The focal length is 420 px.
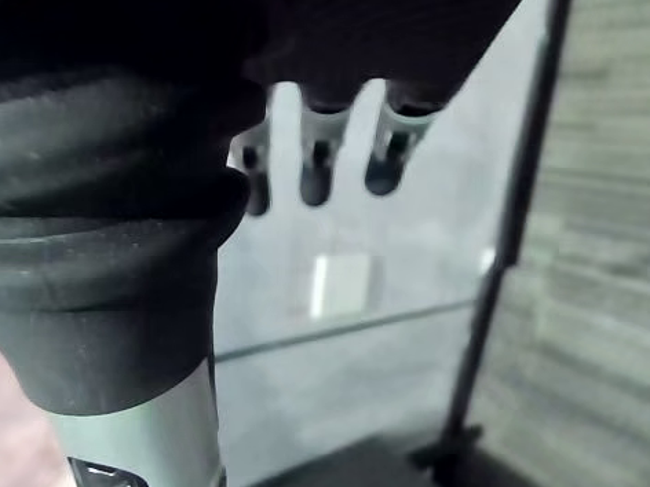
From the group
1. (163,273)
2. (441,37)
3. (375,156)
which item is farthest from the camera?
(375,156)

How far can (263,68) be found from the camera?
2.87 inches

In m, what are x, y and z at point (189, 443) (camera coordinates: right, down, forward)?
(-0.027, 0.040, 0.082)

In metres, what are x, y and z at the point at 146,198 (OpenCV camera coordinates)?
(-0.025, -0.006, 0.055)

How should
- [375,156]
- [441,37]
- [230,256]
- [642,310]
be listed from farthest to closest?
[642,310]
[230,256]
[375,156]
[441,37]

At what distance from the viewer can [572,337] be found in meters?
0.693

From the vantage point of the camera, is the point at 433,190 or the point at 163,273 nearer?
the point at 163,273

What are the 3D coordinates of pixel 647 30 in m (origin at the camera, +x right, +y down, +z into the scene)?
(0.421, -0.280, 0.578)

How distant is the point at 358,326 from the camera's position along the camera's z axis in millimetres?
640

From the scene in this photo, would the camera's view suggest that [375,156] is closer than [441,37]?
No

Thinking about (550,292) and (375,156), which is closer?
(375,156)

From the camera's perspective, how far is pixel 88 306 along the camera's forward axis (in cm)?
5.8

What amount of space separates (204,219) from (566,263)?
739 mm

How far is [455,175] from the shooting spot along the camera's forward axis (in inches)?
26.36

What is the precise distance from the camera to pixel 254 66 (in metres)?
0.065

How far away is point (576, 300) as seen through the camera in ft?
2.248

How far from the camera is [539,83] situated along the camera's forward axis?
690mm

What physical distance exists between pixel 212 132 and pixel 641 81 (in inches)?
28.25

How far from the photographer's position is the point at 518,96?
704mm

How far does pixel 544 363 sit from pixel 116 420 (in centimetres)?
78.2

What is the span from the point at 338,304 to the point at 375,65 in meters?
0.517

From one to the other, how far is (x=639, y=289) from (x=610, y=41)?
346 millimetres

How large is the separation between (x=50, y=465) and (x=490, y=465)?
0.755 m
